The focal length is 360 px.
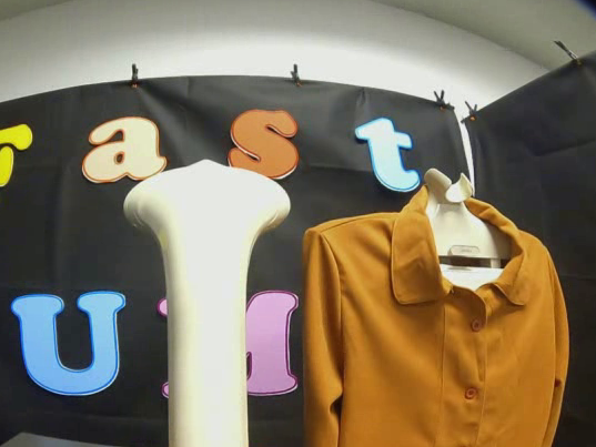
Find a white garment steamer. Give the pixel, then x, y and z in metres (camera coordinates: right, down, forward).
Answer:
(205,356), at (-0.031, 0.052, 0.113)

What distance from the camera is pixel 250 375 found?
84.2cm

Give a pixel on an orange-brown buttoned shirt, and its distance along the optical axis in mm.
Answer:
(437,378), 395 mm

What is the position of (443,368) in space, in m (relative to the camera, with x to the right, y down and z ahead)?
(0.193, 0.191, 0.399)

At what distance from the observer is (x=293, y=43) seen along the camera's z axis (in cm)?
122.9

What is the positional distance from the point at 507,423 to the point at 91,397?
0.93 metres

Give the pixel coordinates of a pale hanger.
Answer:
[455, 223]

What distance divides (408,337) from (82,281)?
2.563 ft

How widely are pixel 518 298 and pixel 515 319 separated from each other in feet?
0.11

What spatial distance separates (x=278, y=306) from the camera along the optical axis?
91.2cm

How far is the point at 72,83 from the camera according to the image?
95.8cm

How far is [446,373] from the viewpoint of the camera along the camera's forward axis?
398 millimetres

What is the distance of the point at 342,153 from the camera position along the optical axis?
3.597 ft

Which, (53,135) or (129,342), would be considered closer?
(129,342)

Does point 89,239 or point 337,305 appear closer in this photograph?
point 337,305

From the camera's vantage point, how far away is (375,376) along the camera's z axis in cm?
38.7

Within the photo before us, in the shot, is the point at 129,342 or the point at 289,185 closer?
the point at 129,342

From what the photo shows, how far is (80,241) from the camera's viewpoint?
2.691 feet

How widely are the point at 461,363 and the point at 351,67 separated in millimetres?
1216

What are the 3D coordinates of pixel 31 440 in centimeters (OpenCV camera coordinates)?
(-44.8, 41.3, 38.8)
